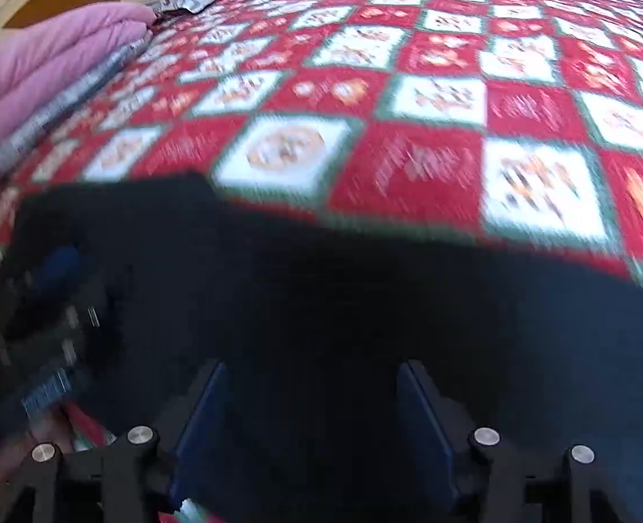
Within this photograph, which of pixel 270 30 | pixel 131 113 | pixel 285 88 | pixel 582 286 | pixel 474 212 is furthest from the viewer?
pixel 270 30

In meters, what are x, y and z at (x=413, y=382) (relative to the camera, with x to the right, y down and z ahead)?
(0.027, 0.035, 0.096)

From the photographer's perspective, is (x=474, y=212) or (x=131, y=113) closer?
(x=474, y=212)

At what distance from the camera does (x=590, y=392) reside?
0.339ft

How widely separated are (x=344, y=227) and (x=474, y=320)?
0.082m

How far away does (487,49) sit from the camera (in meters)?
0.296

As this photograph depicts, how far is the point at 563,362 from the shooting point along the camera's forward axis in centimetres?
11.4

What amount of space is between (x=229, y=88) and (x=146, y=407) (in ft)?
1.005

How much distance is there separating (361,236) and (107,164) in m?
0.286

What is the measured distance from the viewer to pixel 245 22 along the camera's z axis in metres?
0.525

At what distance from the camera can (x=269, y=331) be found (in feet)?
0.493

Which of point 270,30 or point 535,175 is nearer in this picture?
point 535,175

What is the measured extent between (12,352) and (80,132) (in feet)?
1.345

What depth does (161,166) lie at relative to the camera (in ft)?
0.859

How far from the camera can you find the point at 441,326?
13.6cm

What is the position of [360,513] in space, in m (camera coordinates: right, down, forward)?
(0.015, 0.093, 0.106)

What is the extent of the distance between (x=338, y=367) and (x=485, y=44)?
1.225ft

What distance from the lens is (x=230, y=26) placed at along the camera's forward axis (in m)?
0.532

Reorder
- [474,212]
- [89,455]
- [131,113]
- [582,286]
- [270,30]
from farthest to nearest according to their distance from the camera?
[270,30]
[131,113]
[474,212]
[582,286]
[89,455]

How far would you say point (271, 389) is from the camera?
138 millimetres

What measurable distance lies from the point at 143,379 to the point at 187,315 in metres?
0.043

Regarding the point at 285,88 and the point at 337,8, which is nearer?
the point at 285,88

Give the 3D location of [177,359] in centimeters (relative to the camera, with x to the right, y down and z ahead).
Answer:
(-7.0, 4.7, 15.6)
